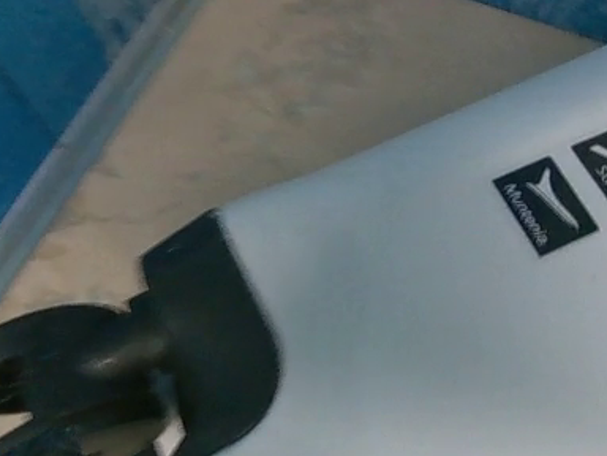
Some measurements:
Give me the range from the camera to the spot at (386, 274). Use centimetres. 17.5 centimetres
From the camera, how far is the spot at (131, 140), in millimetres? 453 millimetres
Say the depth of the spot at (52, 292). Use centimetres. 40.7 centimetres
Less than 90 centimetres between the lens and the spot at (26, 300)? yes
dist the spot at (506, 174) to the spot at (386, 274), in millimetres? 47 millimetres
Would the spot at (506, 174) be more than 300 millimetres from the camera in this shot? no
